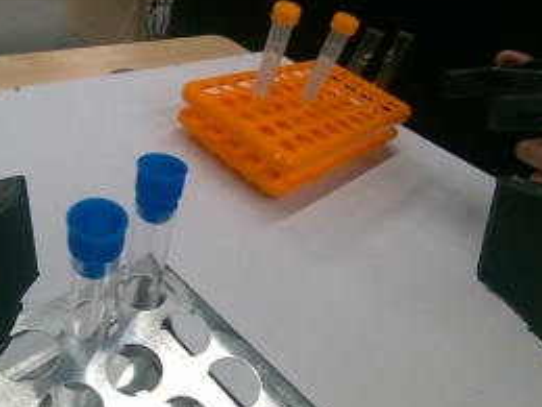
Operator: I'm curious how long the blue cap seen at 96,216 is.
Robot: I make the blue cap seen at 96,216 about 22 millimetres.
Operator: How wide is the blue cap seen at 96,216 from the gripper's point of view?
Robot: The blue cap seen at 96,216: about 14 millimetres.
Operator: Please compare the orange rack and the blue cap seen at 96,216 and say which is nearer to the camera.
Robot: The blue cap is closer.
Operator: How far back from the lens is the blue-capped tube seen at 161,168?
Robot: Estimated at 147 millimetres.
